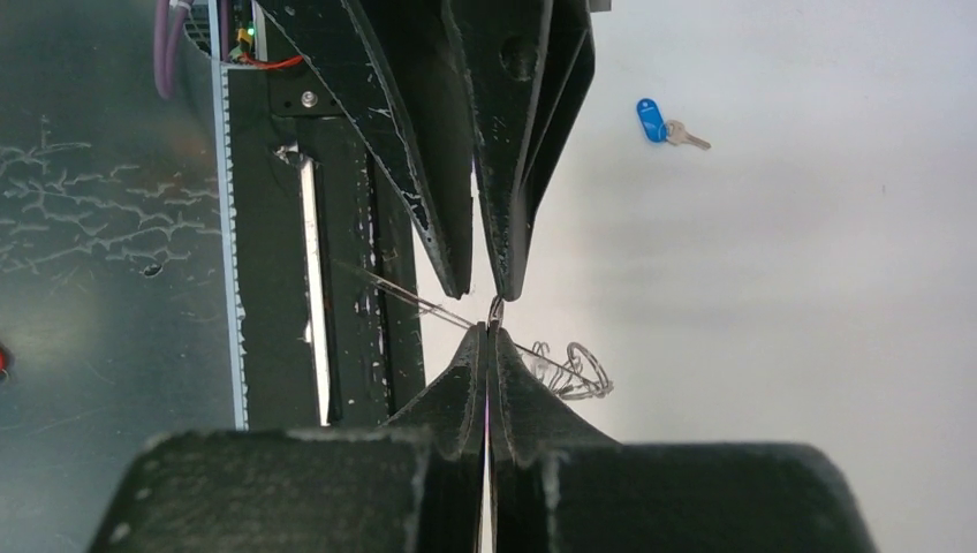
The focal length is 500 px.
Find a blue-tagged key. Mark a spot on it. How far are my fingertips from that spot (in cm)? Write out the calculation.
Where the fingertips would meet: pixel (487, 333), depth ≈ 14.9 cm
Blue-tagged key: pixel (649, 115), depth ≈ 50.5 cm
Ahead = object depth - fingertip depth = 50.5 - 14.9 = 35.6 cm
Right of the fingertips ≈ 16.1 cm
Down from the fingertips ≈ -18.1 cm
Straight-line distance = √(ahead² + right² + down²) = √(35.6² + 16.1² + (-18.1)²) = 43.1 cm
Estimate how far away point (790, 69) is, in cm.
54.5
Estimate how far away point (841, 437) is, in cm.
52.0
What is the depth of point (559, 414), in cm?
8.2
